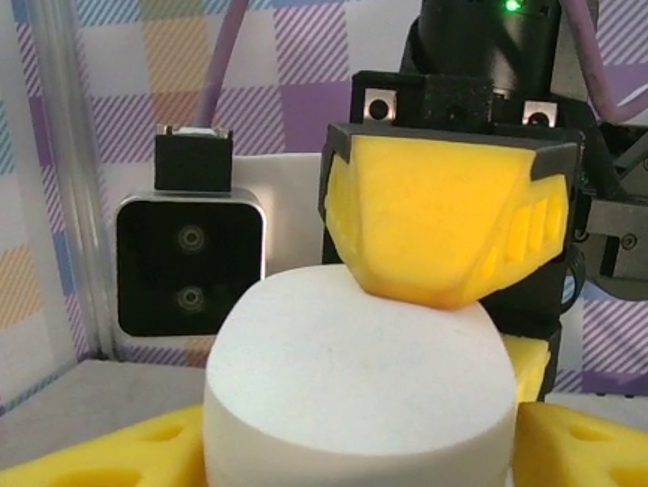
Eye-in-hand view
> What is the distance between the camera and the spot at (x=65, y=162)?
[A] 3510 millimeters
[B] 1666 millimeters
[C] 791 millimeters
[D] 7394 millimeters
[C]
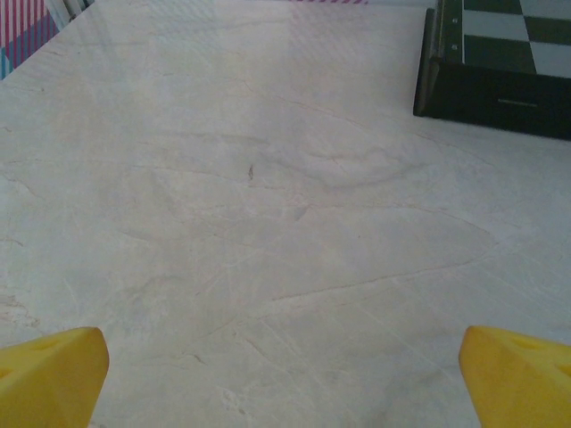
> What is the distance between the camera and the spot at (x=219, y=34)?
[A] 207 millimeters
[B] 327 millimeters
[B]
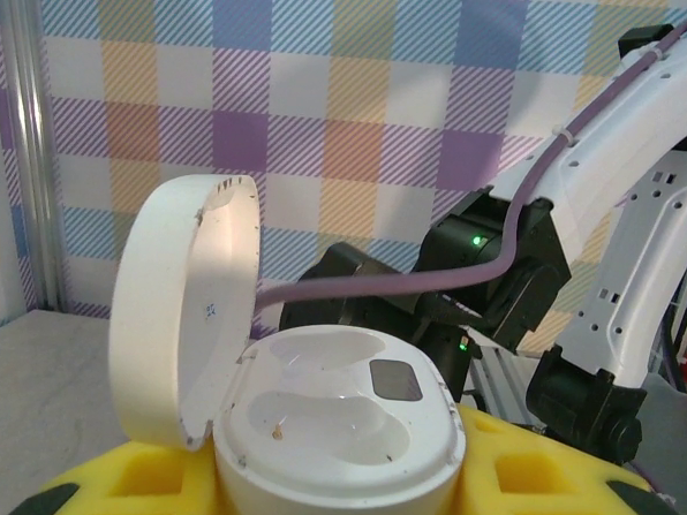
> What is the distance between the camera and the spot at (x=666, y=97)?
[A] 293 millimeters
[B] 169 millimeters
[A]
